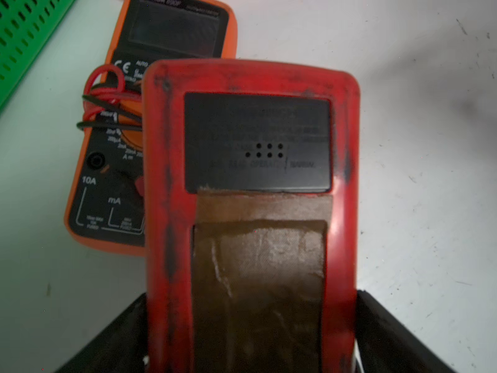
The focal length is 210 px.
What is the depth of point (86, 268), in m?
0.146
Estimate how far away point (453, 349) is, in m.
0.164
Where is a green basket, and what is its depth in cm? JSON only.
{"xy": [6, 29], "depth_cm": 14.2}
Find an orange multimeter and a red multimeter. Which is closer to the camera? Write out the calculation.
Orange multimeter: pixel (162, 29), depth ≈ 14.4 cm
Red multimeter: pixel (251, 127), depth ≈ 6.9 cm
Depths: 6.9 < 14.4
Closer: red multimeter
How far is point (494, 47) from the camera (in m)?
0.237
